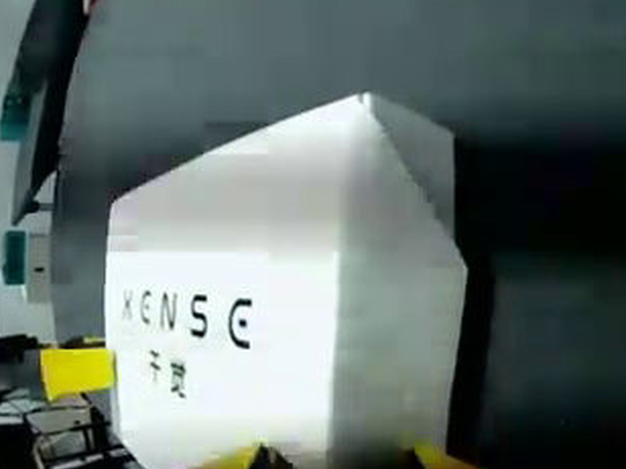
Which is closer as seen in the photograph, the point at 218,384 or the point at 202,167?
the point at 218,384

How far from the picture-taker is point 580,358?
94 mm

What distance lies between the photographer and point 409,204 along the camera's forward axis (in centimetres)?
11.1

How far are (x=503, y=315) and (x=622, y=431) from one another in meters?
0.049

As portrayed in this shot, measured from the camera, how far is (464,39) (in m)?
0.127

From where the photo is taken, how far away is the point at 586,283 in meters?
0.095

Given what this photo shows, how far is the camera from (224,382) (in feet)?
0.417

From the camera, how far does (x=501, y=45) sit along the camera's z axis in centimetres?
11.8

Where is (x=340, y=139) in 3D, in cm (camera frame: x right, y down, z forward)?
(0.7, -2.4, 10.5)

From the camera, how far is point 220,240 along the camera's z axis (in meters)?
0.138

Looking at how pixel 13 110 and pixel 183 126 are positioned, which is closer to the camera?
pixel 183 126

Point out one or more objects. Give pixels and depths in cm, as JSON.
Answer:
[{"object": "box", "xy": [283, 293], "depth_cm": 11.1}]

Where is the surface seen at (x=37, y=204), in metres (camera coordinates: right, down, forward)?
(-1.423, -0.199, 1.875)

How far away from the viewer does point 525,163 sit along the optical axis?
111 millimetres

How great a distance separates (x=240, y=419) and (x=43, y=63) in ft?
4.678

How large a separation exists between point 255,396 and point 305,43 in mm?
155

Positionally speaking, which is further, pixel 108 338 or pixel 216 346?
pixel 108 338

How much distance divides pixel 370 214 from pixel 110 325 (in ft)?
0.590
